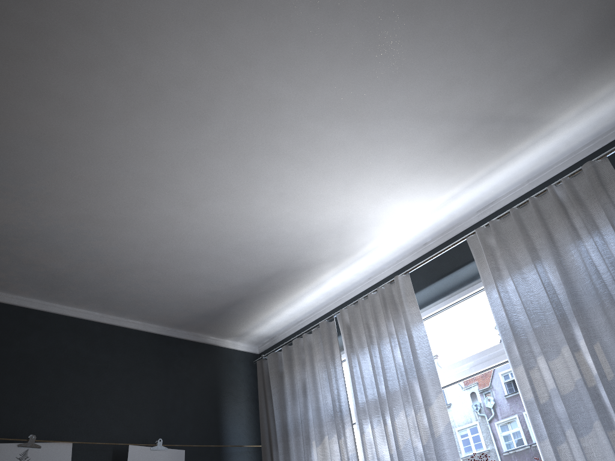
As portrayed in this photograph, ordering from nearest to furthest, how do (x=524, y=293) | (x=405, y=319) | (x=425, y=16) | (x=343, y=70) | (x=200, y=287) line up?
(x=425, y=16), (x=343, y=70), (x=524, y=293), (x=405, y=319), (x=200, y=287)

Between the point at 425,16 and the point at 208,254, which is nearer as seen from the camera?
the point at 425,16

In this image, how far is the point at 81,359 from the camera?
356 centimetres

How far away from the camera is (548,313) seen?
2626mm

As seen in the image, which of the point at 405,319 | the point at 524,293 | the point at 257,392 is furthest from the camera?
the point at 257,392

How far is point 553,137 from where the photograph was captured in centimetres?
281

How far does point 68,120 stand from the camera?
2.33 meters

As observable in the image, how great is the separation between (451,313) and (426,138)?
4.36 feet

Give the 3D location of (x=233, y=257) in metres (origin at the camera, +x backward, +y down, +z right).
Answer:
(-3.40, 0.12, -0.47)

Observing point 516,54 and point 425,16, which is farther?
point 516,54

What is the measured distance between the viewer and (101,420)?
3.45 meters

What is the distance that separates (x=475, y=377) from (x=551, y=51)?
1.90 meters

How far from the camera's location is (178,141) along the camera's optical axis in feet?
8.22

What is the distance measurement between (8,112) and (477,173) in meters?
2.34

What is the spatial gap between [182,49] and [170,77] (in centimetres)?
15

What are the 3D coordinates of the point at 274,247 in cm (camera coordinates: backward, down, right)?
(-336, 5, -21)

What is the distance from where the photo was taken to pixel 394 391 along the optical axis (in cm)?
318

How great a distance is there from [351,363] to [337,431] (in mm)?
438

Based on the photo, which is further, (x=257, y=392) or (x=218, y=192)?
(x=257, y=392)

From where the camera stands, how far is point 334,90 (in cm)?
237

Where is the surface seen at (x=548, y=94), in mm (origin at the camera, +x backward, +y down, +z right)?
(-2549, -692, 1151)

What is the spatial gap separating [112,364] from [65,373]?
325 millimetres

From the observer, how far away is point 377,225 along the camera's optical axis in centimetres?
329
